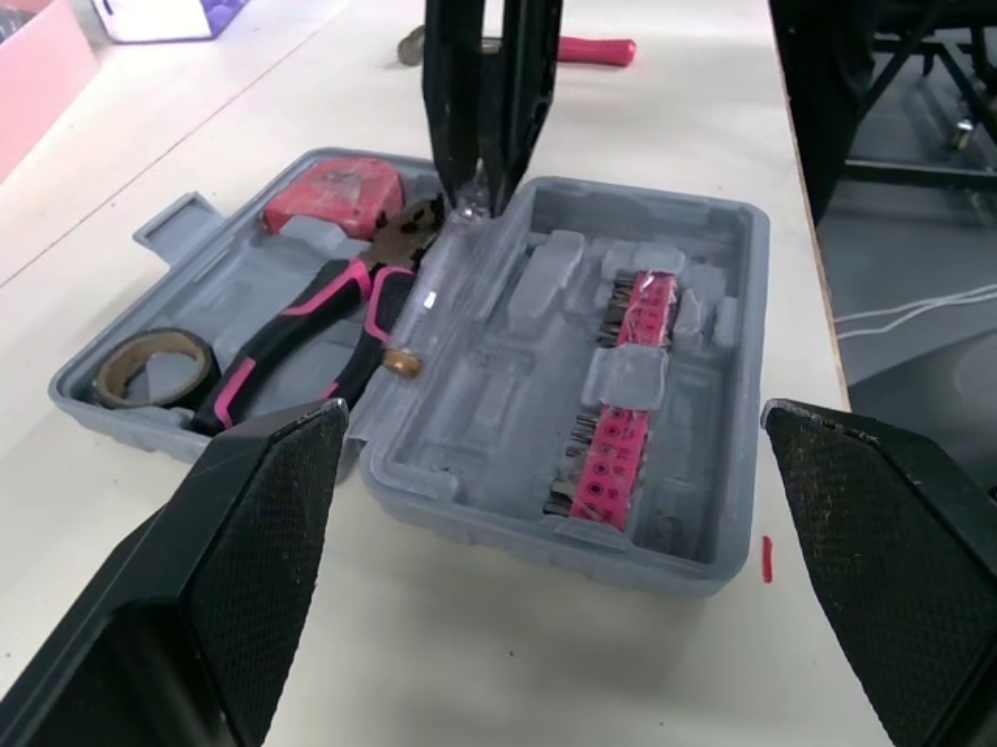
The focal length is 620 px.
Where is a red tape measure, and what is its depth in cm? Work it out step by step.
Pixel: (331, 196)
Opposite edges: (279, 192), (404, 201)
Apparent size = sqrt((404 - 279)**2 + (201 - 192)**2) = 125 px
Actual size ~ 6.3 cm
Depth = focal length * actual size / apparent size = 620 * 6.3 / 125 = 31.2 cm
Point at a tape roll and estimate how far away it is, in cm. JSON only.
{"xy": [114, 380], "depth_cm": 23.0}
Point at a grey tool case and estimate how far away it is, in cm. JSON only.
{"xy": [499, 389], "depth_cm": 22.6}
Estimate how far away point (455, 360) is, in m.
0.233
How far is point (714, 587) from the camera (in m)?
0.166
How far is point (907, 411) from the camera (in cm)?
35.2
